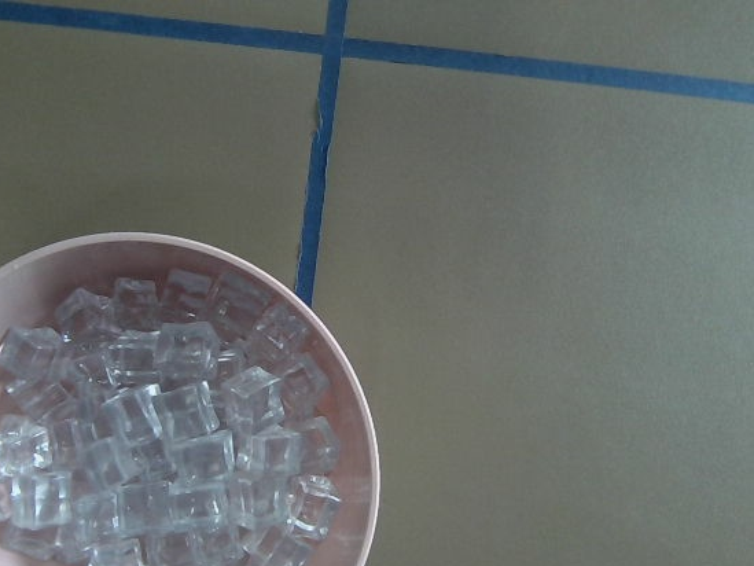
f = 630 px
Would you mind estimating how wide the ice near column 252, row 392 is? Maybe 2.6 centimeters.
